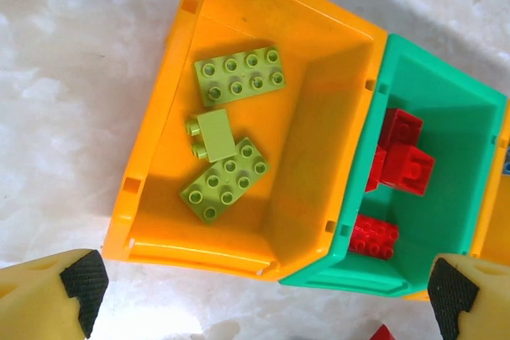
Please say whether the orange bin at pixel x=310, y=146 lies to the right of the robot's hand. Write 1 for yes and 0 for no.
1

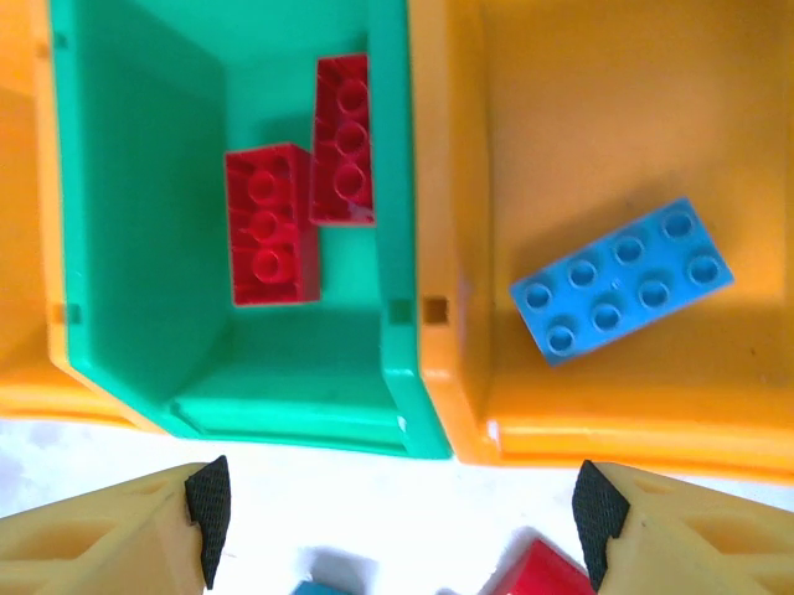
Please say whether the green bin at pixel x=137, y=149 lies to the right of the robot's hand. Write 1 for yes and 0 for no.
0

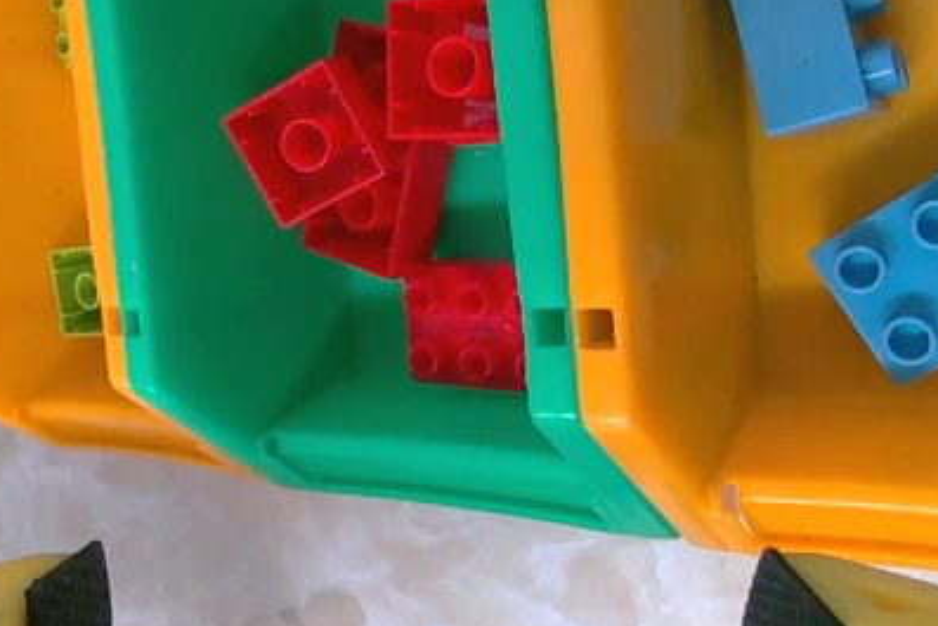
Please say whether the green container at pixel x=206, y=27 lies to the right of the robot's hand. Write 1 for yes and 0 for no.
0

